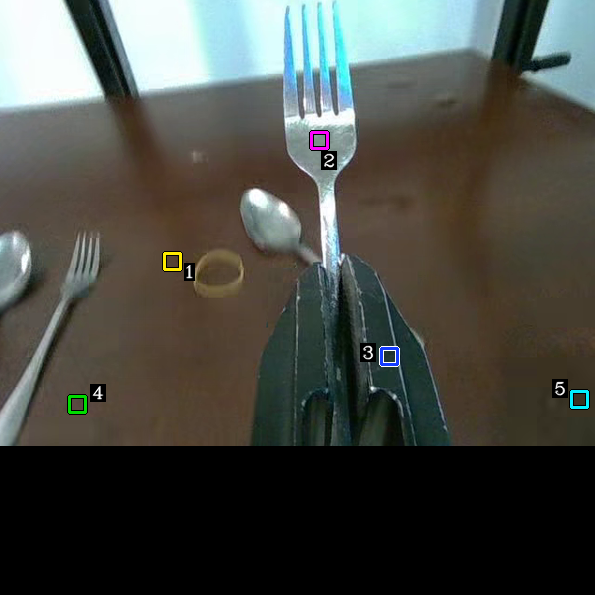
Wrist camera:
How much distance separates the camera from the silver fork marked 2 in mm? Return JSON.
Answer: {"answer_mm": 123}
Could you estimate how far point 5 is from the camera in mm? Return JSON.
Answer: {"answer_mm": 183}
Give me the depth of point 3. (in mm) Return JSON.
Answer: {"answer_mm": 70}
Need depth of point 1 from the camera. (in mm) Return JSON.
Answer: {"answer_mm": 284}
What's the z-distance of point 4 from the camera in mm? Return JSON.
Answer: {"answer_mm": 204}
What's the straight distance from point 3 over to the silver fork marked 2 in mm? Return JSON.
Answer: {"answer_mm": 74}
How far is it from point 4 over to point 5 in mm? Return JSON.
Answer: {"answer_mm": 256}
